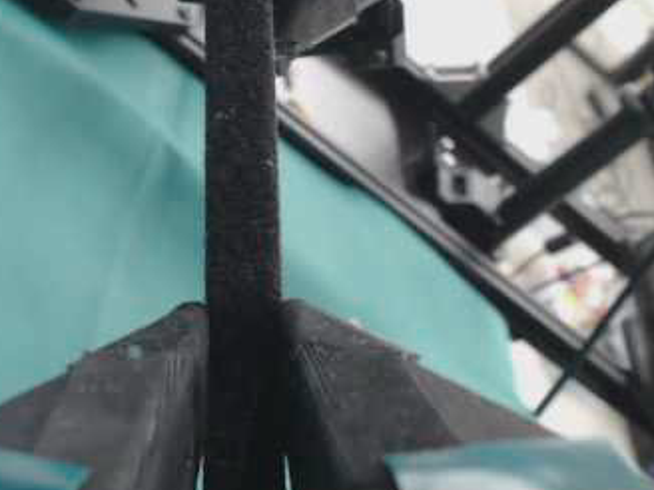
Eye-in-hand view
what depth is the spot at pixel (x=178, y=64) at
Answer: Around 647 mm
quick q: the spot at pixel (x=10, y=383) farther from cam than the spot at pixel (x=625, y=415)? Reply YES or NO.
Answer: NO
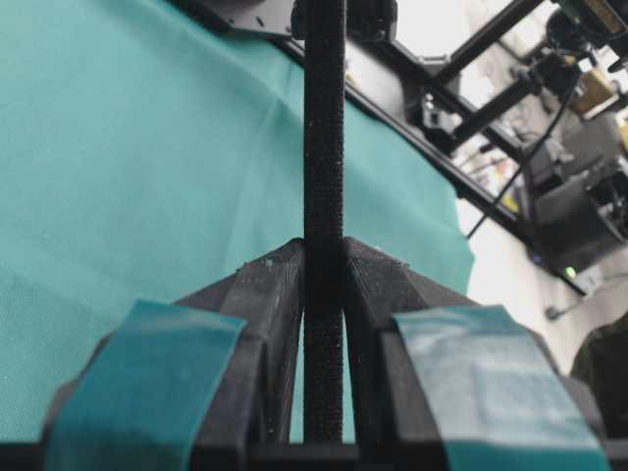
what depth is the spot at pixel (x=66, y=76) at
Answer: Around 421 mm
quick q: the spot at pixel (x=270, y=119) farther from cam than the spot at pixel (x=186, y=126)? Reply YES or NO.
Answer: YES
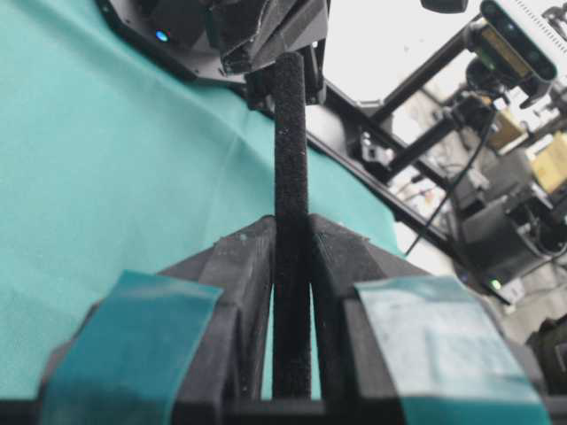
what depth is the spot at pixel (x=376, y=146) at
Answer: Around 841 mm
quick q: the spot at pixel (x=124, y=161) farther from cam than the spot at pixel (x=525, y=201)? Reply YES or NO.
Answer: NO
